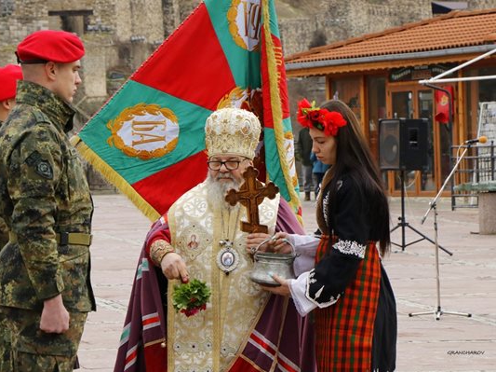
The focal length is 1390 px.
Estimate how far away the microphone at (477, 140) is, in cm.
1881.2
